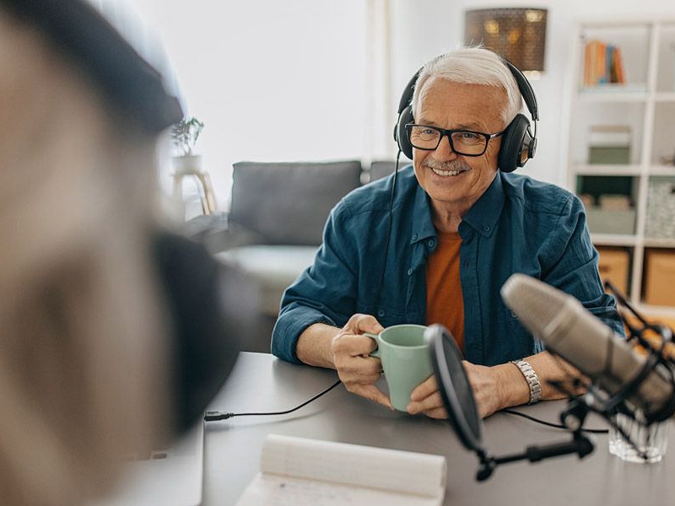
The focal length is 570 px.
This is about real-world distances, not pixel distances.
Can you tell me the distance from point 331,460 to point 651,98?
3.36 metres

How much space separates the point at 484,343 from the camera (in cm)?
114

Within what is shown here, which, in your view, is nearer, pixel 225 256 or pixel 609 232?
pixel 225 256

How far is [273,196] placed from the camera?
9.60ft

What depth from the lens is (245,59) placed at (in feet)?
11.6

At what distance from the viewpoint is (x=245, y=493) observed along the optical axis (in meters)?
0.58

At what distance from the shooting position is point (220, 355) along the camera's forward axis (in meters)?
0.31

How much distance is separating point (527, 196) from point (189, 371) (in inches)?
43.0

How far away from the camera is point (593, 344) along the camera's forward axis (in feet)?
1.26

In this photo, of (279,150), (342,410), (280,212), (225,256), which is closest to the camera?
(225,256)

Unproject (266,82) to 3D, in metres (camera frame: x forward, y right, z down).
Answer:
(3.66, -0.46, -1.10)

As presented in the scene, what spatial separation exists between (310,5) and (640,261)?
2.63m

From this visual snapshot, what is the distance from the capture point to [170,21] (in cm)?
291

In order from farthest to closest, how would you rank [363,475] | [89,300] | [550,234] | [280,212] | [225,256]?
1. [280,212]
2. [550,234]
3. [363,475]
4. [225,256]
5. [89,300]

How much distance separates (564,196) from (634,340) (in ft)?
2.51

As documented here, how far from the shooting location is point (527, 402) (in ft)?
2.68

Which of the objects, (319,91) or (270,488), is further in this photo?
(319,91)

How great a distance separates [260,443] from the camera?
0.72 m

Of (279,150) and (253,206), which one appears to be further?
(279,150)

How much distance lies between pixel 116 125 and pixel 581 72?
3.64 meters

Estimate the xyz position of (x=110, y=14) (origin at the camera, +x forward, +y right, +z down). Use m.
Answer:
(0.20, -0.08, -0.08)

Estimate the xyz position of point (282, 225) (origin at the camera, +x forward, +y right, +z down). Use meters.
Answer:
(2.93, -0.29, -0.14)

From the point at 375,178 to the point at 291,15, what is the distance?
5.43 ft
